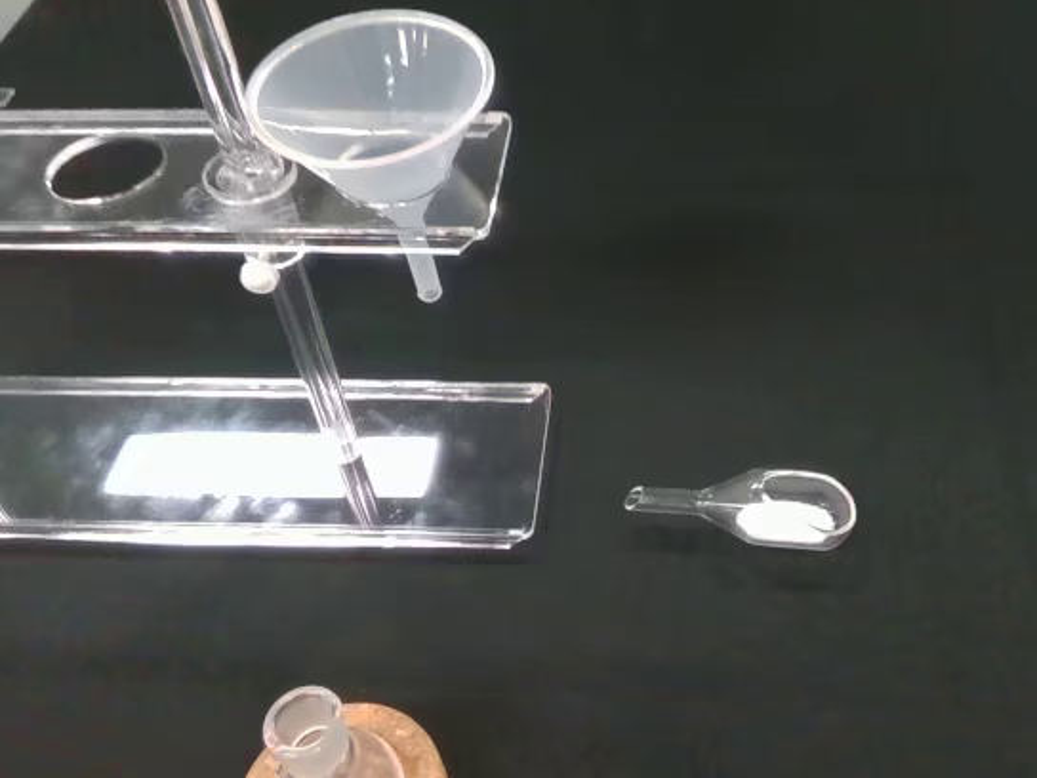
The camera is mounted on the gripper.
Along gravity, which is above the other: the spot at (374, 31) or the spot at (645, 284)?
The spot at (374, 31)

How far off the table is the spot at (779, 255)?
0 mm

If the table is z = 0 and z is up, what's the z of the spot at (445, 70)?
209 mm

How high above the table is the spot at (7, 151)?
183 mm

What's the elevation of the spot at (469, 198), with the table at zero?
185 mm

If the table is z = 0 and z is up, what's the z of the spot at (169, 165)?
184 mm

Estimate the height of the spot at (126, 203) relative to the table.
184 mm

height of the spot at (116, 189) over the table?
178 mm

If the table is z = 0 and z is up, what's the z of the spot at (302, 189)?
183 mm

